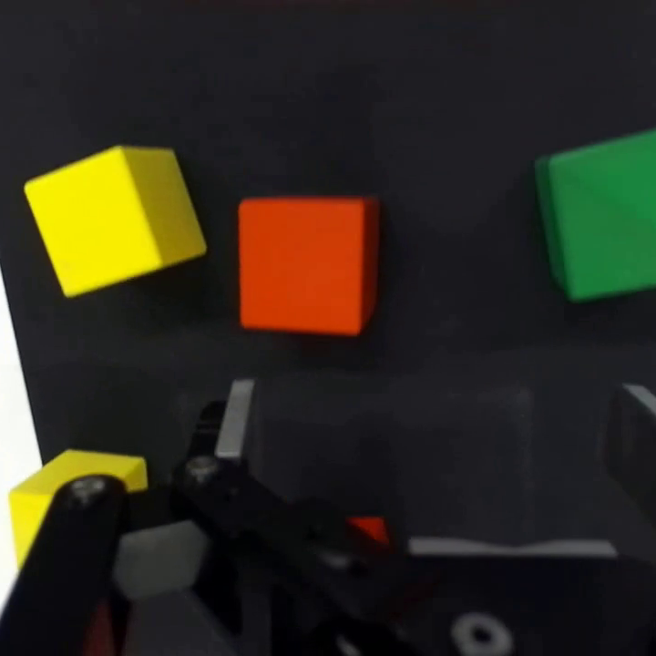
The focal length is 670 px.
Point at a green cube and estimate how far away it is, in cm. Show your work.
Position in the image: (636, 213)
Opposite edges: (620, 137), (651, 289)
Size in pixels = √((651 − 620)² + (289 − 137)²) = 155 px
Real size ≈ 5.2 cm
Distance = focal length × real size ÷ size in pixels = 670 × 5.2 ÷ 155 = 22.5 cm
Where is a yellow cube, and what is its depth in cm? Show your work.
Position in the image: (97, 223)
Opposite edges: (43, 241), (187, 191)
Size in pixels = √((187 − 43)² + (241 − 191)²) = 152 px
Real size ≈ 6.6 cm
Distance = focal length × real size ÷ size in pixels = 670 × 6.6 ÷ 152 = 29.1 cm
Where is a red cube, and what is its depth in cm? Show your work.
Position in the image: (302, 263)
Opposite edges: (308, 197), (308, 333)
Size in pixels = 333 − 197 = 136 px
Real size ≈ 5.2 cm
Distance = focal length × real size ÷ size in pixels = 670 × 5.2 ÷ 136 = 25.6 cm
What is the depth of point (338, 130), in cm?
29.1
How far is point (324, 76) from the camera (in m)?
0.287
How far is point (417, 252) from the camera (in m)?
0.296
